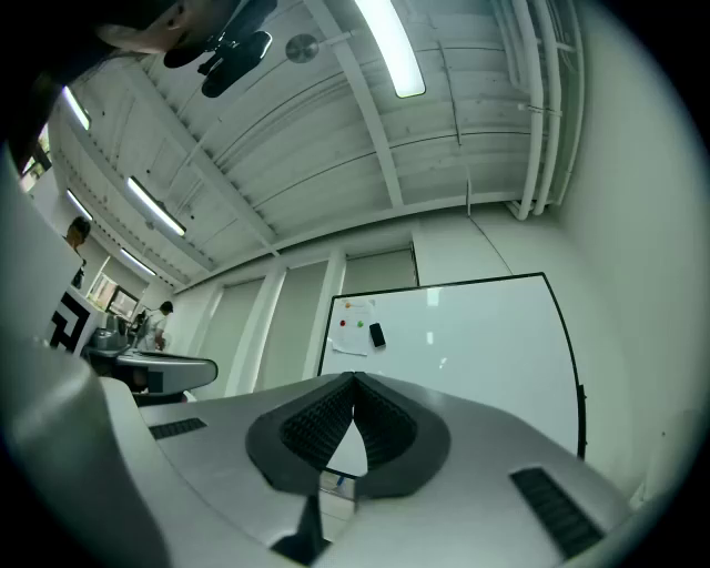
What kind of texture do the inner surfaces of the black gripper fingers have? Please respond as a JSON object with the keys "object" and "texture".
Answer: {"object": "inner surfaces of the black gripper fingers", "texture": "ridged or bumpy"}
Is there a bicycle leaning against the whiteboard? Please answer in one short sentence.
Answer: No, there is no bicycle leaning against the whiteboard.
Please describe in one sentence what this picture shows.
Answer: A fisheye view from a gripper with black, textured fingers shows a whiteboard against a wall in a white room with exposed ceiling beams and pipes, with people and equipment visible on the left.
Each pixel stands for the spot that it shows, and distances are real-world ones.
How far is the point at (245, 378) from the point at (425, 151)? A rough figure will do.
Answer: ~279 centimetres.
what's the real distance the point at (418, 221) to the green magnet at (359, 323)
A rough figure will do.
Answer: ~127 centimetres.
